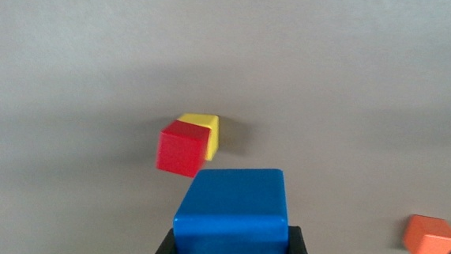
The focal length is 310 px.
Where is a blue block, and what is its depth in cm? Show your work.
Pixel: (231, 219)
Opposite edges: (175, 238), (287, 238)
Span in the image = 287 − 175 = 112 px
Real span ≈ 4.8 cm
Distance from the camera = focal length × real span ÷ span in the image = 310 × 4.8 ÷ 112 = 13.3 cm
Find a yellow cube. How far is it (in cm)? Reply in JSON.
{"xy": [209, 122], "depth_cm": 40.5}
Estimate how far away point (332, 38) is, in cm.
39.0
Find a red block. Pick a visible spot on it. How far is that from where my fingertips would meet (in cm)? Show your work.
Where the fingertips would meet: pixel (234, 241), depth ≈ 16.4 cm
Red block: pixel (183, 140), depth ≈ 34.1 cm
Forward = object depth − fingertip depth = 34.1 − 16.4 = 17.7 cm
Right of the fingertips ≈ -6.8 cm
Down from the fingertips ≈ -4.8 cm
Total distance = √(forward² + right² + down²) = √(17.7² + (-6.8)² + (-4.8)²) = 19.6 cm
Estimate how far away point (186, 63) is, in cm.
41.6
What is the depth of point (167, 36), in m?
0.407
